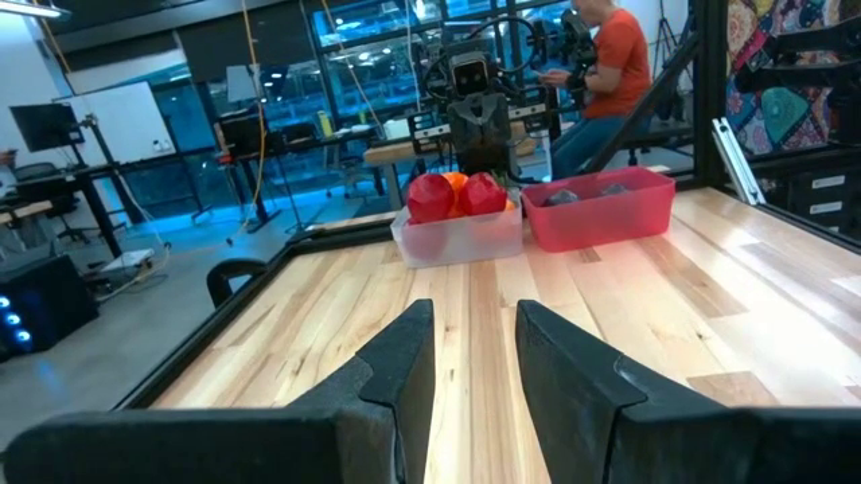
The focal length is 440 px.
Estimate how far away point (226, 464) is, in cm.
3.7
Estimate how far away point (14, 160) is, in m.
2.947
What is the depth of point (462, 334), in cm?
44.6
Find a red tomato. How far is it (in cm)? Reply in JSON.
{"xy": [432, 192], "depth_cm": 58.0}
